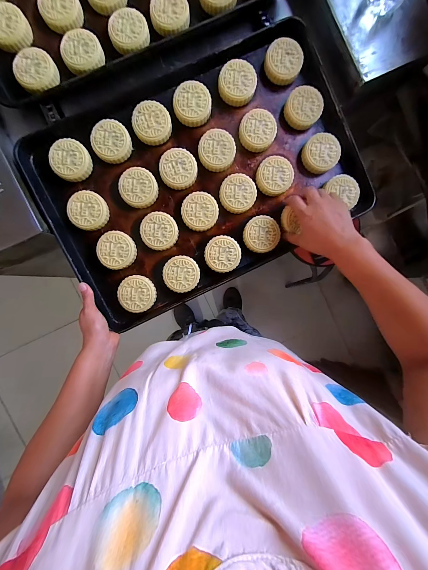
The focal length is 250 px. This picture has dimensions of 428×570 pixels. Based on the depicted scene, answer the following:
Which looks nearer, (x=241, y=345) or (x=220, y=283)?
(x=241, y=345)

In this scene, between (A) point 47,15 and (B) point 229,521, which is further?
(A) point 47,15

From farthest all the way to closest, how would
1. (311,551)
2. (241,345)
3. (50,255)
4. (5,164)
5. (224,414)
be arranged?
(50,255), (5,164), (241,345), (224,414), (311,551)

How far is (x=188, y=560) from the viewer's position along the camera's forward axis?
150 mm

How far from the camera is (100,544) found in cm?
15.4

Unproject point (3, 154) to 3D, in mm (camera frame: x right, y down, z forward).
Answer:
(-377, -233, 438)

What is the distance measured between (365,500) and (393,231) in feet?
4.665

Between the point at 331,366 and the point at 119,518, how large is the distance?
1.413 metres

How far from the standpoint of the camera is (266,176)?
481 millimetres

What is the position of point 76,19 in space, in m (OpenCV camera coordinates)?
(-0.257, -0.498, 0.460)

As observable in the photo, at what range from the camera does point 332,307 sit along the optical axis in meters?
1.439

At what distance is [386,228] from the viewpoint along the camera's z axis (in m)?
1.248

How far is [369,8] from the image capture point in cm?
45.4

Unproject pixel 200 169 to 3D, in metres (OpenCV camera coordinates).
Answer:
(-0.027, -0.234, 0.496)

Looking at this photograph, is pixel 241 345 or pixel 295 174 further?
pixel 295 174

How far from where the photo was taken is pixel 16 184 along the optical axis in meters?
0.442

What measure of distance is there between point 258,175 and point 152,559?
525 mm

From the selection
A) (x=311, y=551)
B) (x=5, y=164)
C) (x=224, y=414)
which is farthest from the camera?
(x=5, y=164)

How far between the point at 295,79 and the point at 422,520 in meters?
0.655

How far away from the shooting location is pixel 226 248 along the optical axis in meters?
0.484

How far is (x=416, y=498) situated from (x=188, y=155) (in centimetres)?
53.1

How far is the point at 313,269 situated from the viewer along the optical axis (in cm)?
97.0

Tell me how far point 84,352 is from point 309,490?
365 mm
